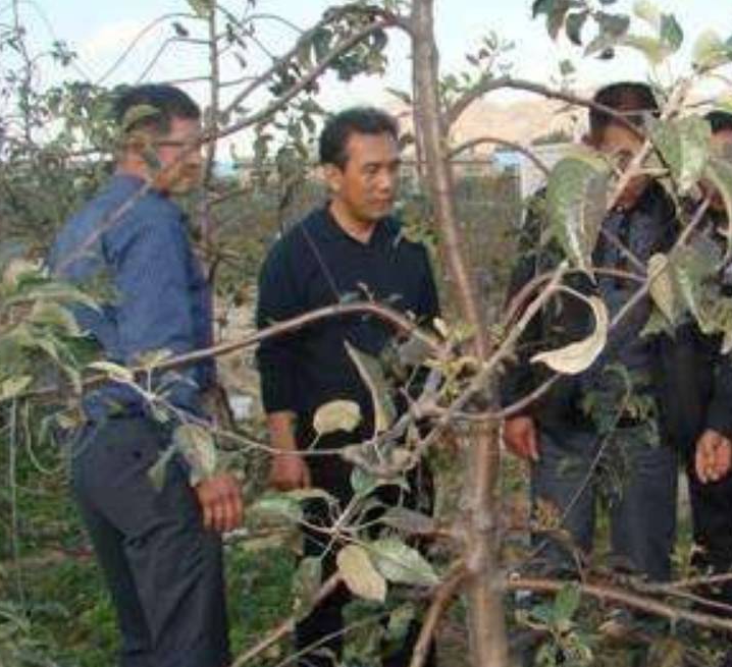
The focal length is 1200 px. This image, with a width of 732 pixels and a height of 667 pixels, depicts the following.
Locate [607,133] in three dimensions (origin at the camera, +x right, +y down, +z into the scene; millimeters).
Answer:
(618, -512, 3071)

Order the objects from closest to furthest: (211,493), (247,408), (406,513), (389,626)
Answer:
1. (406,513)
2. (389,626)
3. (211,493)
4. (247,408)

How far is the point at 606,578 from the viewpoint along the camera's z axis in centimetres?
192

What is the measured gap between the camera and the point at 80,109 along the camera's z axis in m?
2.66

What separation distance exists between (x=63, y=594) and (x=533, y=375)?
2.61 metres

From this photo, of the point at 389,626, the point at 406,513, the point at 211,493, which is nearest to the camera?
the point at 406,513

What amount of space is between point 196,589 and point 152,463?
1.01 ft

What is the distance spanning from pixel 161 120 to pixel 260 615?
8.04ft

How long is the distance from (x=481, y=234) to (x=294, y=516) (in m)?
8.49

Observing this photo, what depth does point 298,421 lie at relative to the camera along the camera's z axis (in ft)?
10.8

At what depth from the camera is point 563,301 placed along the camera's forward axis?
9.70 feet

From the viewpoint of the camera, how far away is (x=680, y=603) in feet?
8.08

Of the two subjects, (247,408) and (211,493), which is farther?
(247,408)

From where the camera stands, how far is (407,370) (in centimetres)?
241

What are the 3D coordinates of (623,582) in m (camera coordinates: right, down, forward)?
(0.42, 0.40, 1.93)

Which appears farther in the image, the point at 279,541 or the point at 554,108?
the point at 554,108

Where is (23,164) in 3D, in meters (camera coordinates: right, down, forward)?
(-1.52, -0.75, 5.45)

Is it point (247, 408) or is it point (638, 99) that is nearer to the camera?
point (638, 99)

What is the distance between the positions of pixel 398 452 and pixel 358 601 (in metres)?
0.91

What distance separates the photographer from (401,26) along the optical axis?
4.64 ft

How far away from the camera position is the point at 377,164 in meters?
3.03

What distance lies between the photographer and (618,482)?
9.15 feet

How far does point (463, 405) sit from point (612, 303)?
184cm
